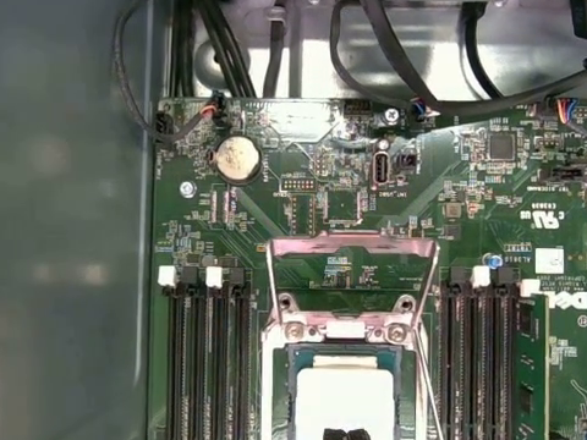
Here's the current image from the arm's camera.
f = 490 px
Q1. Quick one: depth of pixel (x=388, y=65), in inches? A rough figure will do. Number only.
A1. 10

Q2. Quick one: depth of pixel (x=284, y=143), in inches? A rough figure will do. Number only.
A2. 9

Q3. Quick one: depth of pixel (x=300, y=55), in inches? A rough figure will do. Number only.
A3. 10

